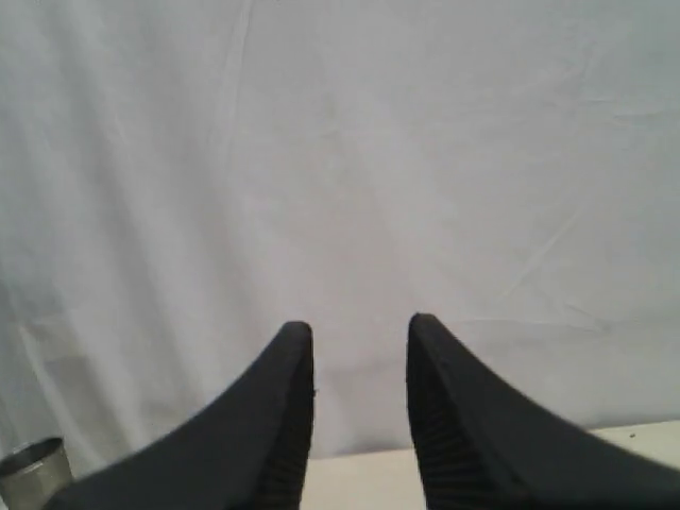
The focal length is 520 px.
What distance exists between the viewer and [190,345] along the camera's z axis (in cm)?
75.9

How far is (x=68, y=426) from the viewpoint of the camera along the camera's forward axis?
0.84 m

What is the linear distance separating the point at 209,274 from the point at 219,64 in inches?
10.98

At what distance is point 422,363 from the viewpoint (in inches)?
3.90

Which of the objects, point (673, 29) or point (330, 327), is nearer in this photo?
point (673, 29)

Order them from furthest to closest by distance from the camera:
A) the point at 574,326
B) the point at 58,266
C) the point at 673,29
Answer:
the point at 58,266 > the point at 574,326 > the point at 673,29

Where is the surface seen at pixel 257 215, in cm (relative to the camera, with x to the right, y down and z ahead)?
(-10.8, -2.7, 69.4)

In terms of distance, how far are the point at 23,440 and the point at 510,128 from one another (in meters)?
0.89

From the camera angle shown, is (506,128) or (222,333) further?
(222,333)

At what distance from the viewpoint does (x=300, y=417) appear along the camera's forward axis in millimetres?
98

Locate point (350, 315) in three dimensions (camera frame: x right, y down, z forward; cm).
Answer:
(1.5, 10.7, 70.2)

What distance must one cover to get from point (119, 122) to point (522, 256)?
0.55 meters

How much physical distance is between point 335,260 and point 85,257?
1.201 feet

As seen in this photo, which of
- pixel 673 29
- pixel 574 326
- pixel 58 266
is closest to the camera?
pixel 673 29

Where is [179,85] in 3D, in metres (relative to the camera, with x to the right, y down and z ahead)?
(-0.206, -0.193, 0.679)

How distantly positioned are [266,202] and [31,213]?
1.156ft

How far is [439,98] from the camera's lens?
0.61m

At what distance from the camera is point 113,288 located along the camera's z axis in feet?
2.50

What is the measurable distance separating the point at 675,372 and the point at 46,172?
2.817 ft

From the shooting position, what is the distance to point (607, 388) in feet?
2.16

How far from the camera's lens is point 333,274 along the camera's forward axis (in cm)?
69.2

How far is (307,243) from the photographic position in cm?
68.9

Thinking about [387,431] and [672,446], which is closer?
[672,446]
